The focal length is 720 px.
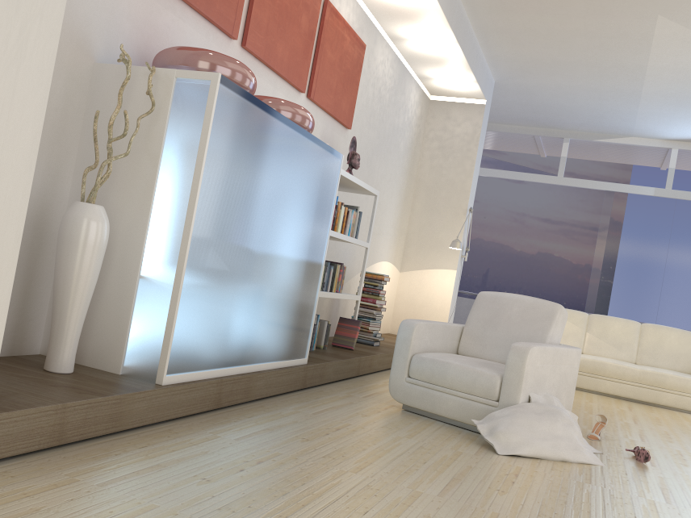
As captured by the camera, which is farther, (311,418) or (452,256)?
(452,256)

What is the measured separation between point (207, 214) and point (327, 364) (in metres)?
2.02

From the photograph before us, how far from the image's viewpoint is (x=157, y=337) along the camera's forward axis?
3151 millimetres

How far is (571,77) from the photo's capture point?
8.52 meters

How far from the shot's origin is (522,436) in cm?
380

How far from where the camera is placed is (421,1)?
6.20 m

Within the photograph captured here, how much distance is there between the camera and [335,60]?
235 inches

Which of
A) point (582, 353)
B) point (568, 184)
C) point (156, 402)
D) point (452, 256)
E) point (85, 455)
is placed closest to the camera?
point (85, 455)

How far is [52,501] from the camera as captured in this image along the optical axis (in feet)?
6.64

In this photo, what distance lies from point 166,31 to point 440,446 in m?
2.63

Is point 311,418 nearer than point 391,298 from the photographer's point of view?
Yes

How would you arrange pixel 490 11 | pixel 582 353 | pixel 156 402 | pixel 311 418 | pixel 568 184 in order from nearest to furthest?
pixel 156 402, pixel 311 418, pixel 490 11, pixel 582 353, pixel 568 184

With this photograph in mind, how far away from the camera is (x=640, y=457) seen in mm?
4231

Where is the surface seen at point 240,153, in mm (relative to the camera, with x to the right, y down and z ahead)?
(-503, -507, 3443)

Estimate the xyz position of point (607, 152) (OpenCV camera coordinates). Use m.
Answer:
(4.25, -1.72, 11.64)

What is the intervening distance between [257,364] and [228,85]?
1557 mm

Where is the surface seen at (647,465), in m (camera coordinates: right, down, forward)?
(1.74, 1.20, 4.13)

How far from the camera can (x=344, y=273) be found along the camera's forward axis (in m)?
5.94

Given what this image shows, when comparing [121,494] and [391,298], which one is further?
[391,298]

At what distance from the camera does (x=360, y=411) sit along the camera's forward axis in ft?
14.0

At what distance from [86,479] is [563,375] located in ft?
10.3

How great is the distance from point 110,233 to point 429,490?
1.80 metres

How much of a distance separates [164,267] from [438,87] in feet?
20.5
